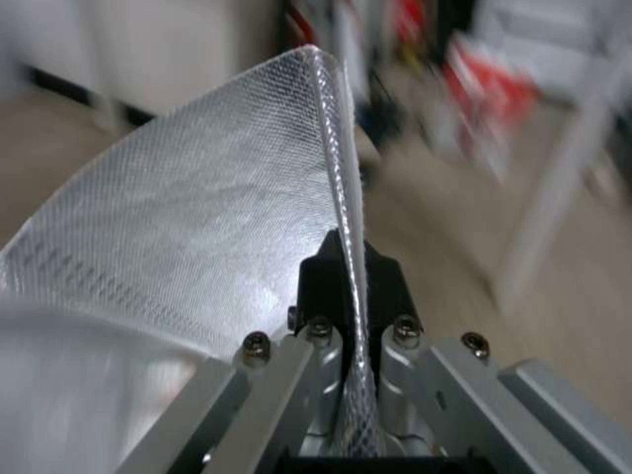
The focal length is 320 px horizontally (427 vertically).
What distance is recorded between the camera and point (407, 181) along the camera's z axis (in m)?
1.170

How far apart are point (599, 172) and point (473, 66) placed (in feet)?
2.307

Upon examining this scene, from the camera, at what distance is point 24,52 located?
1143 mm

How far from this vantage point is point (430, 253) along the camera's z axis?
0.888m

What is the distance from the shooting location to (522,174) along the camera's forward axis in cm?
138.5

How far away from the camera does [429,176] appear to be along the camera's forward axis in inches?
48.29

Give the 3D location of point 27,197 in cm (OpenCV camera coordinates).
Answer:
(-72.4, -7.7, 78.5)

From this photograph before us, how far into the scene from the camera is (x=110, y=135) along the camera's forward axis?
41.50 inches

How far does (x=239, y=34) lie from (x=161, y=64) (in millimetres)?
303

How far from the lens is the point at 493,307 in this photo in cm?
77.5

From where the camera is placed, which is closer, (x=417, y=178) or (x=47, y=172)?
(x=47, y=172)

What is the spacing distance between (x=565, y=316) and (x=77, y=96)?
166.4cm

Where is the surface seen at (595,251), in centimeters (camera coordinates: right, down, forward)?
(91.2, 3.1, 104.6)

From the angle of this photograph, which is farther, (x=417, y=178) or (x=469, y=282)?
(x=417, y=178)

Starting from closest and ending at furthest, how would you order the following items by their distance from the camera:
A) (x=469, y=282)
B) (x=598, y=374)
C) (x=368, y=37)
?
(x=598, y=374) → (x=469, y=282) → (x=368, y=37)

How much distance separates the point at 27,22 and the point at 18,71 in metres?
0.133

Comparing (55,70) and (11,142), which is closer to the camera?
(11,142)

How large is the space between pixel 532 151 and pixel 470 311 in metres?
1.191

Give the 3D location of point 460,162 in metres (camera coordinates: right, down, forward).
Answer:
(0.588, -0.235, 1.322)

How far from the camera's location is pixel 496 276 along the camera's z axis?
2.825 ft

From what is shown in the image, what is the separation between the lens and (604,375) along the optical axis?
0.666 m

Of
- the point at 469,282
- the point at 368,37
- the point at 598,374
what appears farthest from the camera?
the point at 368,37

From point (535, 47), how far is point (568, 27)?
0.620 feet
